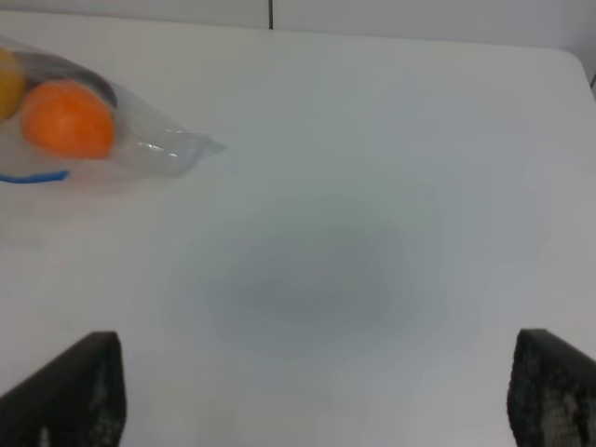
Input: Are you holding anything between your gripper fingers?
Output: No, nothing is between them.
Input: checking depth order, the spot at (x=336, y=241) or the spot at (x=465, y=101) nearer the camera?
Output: the spot at (x=336, y=241)
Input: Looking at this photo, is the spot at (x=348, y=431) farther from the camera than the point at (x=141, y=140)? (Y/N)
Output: N
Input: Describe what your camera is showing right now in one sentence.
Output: I see a mostly empty white tabletop, with orange and yellow-orange rounded items by some clear plastic and a blue strip at the upper left, and dark gripper tips in the two lower corners.
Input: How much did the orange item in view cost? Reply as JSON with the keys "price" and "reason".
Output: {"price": null, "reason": "The photo doesn't show what the orange item cost, so I can't tell."}
